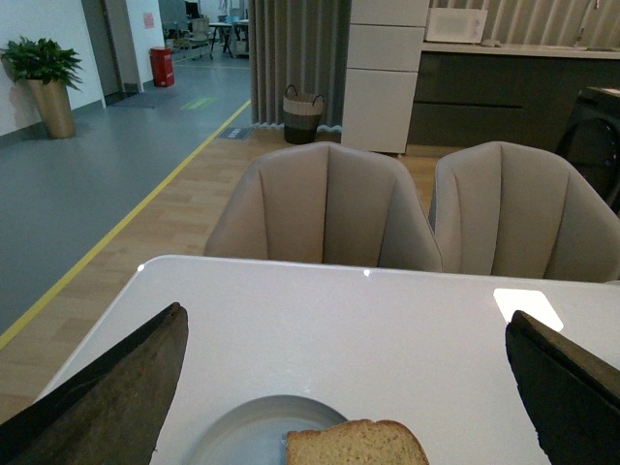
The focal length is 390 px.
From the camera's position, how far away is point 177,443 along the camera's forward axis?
1.392 feet

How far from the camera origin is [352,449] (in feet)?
1.254

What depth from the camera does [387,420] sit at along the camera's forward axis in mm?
409

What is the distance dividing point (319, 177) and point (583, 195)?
1.883ft

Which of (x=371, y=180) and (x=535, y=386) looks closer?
(x=535, y=386)

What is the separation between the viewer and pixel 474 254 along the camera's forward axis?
847mm

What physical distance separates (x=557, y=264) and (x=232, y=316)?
0.733 m

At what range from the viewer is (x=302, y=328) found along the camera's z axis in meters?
0.599

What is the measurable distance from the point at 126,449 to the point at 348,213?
2.441 ft

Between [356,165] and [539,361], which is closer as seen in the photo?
[539,361]

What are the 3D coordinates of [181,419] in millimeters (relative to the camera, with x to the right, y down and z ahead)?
(-151, 214, 452)

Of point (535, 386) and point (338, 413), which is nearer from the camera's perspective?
point (535, 386)

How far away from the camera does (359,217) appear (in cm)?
80.4

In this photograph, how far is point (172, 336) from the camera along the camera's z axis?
9.1cm

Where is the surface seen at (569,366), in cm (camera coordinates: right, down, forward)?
(5.3, 2.6, 7.8)

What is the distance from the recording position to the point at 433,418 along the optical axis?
1.479 ft

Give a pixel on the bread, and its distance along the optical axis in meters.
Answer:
(357, 445), 0.386 meters

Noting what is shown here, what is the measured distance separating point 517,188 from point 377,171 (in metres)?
0.321
